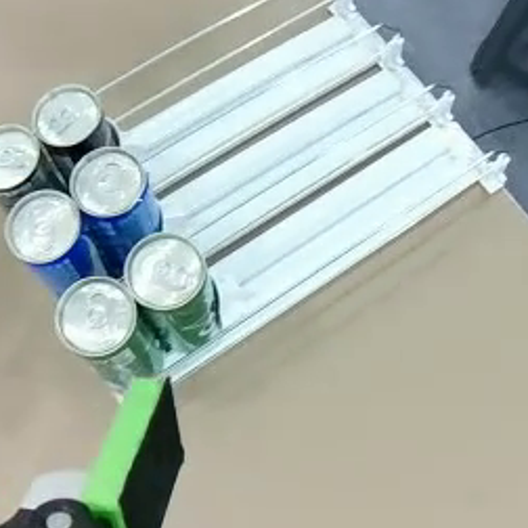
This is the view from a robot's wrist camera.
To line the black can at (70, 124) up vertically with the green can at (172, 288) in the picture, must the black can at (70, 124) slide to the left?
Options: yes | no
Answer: no
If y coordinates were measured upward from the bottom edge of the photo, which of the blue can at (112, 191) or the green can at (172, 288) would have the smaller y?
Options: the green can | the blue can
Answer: the green can
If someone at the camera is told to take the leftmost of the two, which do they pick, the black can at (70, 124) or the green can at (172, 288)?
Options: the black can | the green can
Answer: the black can
